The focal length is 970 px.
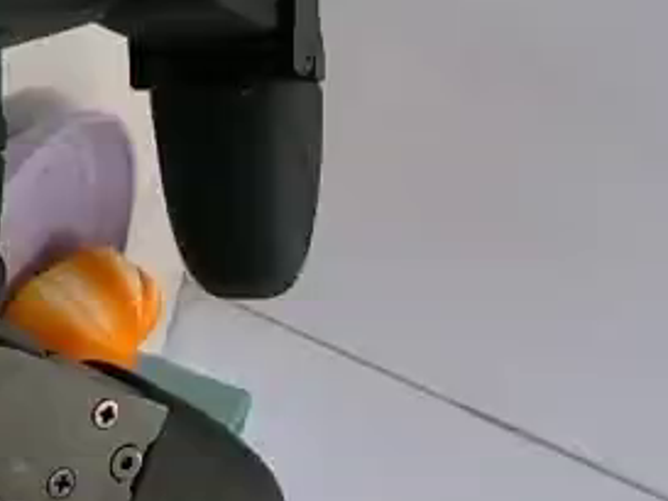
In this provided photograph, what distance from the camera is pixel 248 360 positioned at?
2.507 ft

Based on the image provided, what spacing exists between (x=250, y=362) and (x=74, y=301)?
34.3 cm

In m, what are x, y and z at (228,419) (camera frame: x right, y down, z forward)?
(-0.064, 0.102, 0.582)

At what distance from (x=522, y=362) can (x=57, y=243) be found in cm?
35.1

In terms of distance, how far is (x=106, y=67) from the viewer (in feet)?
1.529

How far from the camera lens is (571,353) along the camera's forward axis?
664 mm

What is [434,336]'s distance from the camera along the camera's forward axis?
27.39 inches

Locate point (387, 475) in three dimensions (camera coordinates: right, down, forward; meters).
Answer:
(0.038, 0.172, 0.756)

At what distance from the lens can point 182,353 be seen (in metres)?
0.787

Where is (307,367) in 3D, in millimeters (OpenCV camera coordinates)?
(-22, 90, 745)

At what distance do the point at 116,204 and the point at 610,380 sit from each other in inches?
13.97

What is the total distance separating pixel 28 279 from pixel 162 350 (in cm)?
36.2

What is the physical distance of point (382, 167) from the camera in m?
0.661

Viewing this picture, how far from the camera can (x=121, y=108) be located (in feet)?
1.673

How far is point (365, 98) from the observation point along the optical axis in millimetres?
646

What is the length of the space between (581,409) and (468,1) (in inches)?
11.06

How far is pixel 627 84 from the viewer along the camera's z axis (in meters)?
0.590
